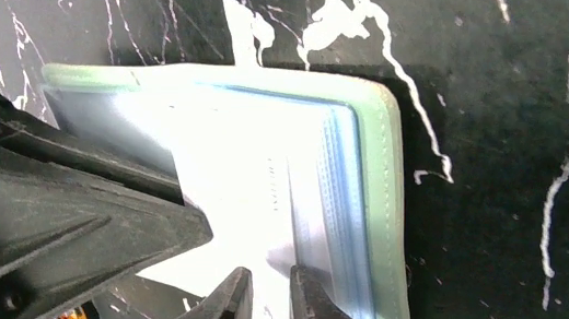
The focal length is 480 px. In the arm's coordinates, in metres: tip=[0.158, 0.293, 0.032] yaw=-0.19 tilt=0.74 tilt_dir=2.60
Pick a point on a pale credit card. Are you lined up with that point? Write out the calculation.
Pale credit card: at (244, 195)
Where the gripper would land if lowered vertically: (308, 243)
Error right in the picture ≈ -0.017 m
Error up in the picture ≈ 0.019 m
Picture right, in the arm's axes = (cos(yaw), sin(yaw)) = (cos(-0.19), sin(-0.19)) = (0.982, -0.189)
Picture up, in the arm's axes = (-sin(yaw), cos(yaw)) = (0.189, 0.982)
Move = error right × picture right + error up × picture up = -0.017 × (0.982, -0.189) + 0.019 × (0.189, 0.982) = (-0.013, 0.022) m
New position = tip + move = (0.158, 0.293) + (-0.013, 0.022) = (0.145, 0.315) m
Distance to move = √((-0.013)² + 0.022²) = 0.026 m
Lined up (within 0.02 m)? 0.026 ≥ 0.02, so no
